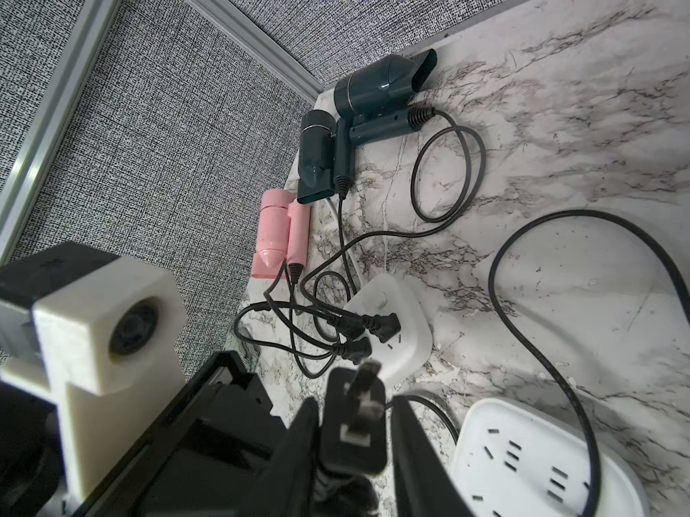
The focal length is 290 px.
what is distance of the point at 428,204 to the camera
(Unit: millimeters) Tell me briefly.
About 338 millimeters from the camera.

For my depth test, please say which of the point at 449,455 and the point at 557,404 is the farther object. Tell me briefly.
The point at 449,455 lies farther out.

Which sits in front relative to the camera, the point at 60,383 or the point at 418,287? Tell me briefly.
Closer: the point at 60,383

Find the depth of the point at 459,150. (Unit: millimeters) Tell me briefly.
About 326 millimeters.

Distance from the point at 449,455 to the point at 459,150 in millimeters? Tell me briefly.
My estimate is 287 millimeters.

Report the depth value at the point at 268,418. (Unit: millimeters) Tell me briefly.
It's 142 millimeters away.

